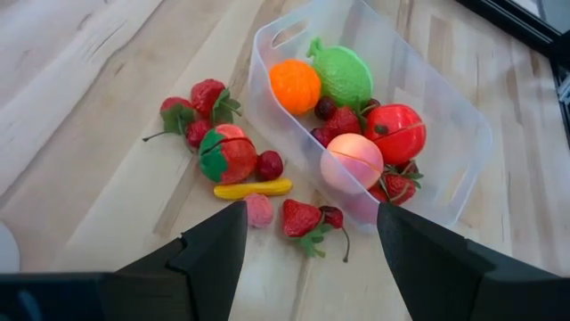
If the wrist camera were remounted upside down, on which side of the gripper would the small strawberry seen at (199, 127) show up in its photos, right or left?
right
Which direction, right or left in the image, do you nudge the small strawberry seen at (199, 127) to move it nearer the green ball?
right
